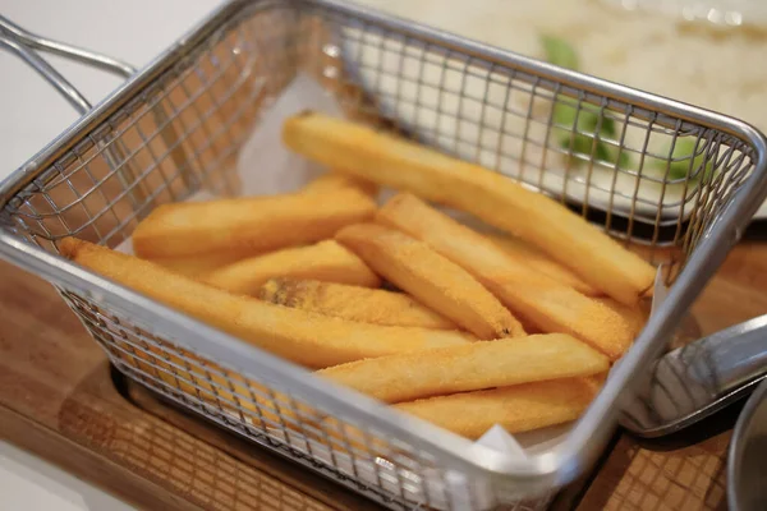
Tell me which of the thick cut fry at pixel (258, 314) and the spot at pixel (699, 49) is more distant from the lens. the spot at pixel (699, 49)
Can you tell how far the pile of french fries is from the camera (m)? ~0.235 m
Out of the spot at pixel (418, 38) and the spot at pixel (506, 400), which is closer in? the spot at pixel (506, 400)
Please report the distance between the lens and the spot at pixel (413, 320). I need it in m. ~0.231 m
